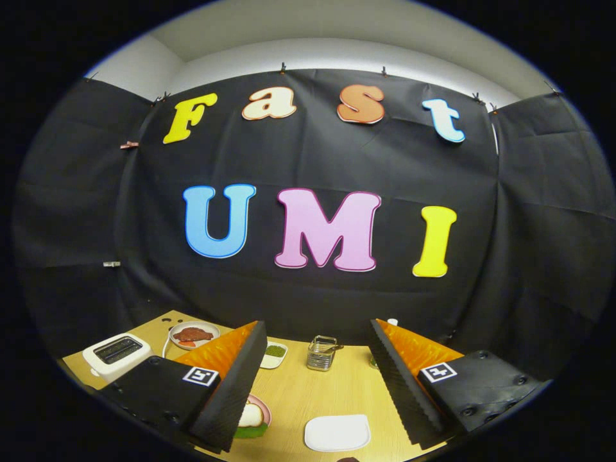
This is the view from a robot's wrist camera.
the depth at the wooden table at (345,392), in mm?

It's 414 mm away.

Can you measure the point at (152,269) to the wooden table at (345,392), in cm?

Roughly 105.9 cm in a straight line.

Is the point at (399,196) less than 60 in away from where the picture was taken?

yes

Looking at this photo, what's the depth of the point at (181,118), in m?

0.828 m.

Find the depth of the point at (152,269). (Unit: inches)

Its depth is about 33.8 in.

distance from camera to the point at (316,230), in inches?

Around 29.8 in.

